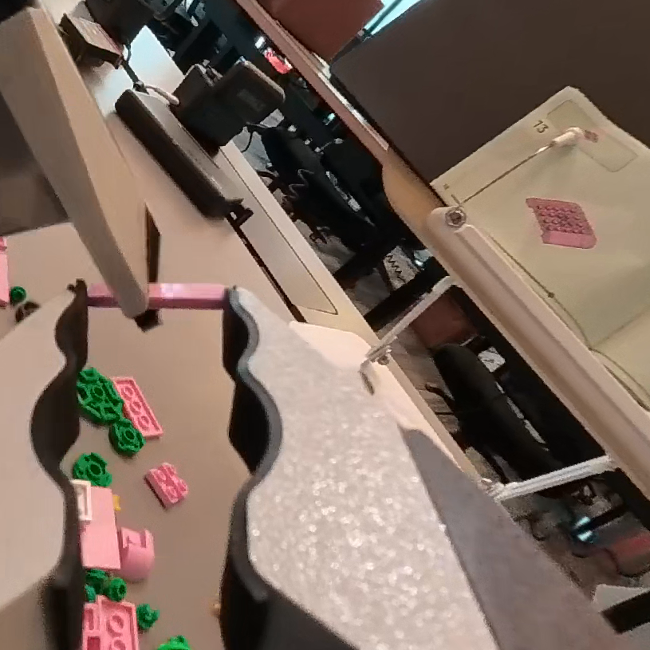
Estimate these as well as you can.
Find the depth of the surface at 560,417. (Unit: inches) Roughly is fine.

89 inches

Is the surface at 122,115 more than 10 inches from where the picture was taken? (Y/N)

Y

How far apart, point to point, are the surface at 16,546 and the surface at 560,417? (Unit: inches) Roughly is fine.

91 inches

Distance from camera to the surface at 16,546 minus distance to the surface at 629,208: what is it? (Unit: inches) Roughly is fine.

-14 inches

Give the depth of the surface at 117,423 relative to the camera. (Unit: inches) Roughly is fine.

10 inches

